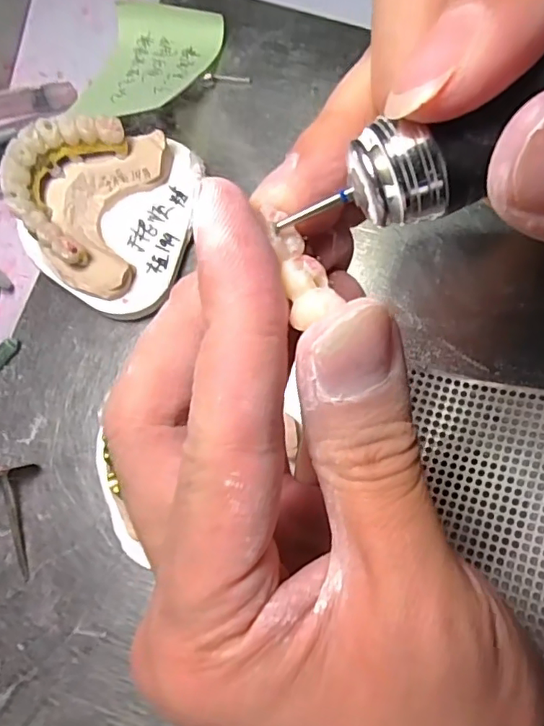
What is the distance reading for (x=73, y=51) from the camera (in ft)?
0.904

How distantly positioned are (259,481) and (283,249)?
0.040 meters

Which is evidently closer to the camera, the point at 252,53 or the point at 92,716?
the point at 92,716

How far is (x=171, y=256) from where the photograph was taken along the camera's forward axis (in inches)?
9.03

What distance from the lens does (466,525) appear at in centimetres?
17.9

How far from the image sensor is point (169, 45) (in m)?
0.268

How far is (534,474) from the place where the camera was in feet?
0.564

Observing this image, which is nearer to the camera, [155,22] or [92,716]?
[92,716]

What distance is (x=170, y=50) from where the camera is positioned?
268 millimetres

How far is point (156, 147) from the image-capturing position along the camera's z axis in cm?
23.0

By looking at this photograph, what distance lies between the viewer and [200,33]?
0.856 ft

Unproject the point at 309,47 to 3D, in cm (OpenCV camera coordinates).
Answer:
(2.1, -14.4, 26.1)

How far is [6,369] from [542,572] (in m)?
0.221

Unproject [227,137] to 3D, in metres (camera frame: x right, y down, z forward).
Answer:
(-0.016, -0.100, 0.254)

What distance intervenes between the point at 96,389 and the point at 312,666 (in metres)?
0.163

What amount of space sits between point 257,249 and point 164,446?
44mm

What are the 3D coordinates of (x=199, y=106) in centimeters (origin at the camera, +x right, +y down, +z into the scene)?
(-2.9, -11.4, 25.9)

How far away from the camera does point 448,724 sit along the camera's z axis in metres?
0.080

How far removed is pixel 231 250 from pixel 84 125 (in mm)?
168

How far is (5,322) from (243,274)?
0.626ft
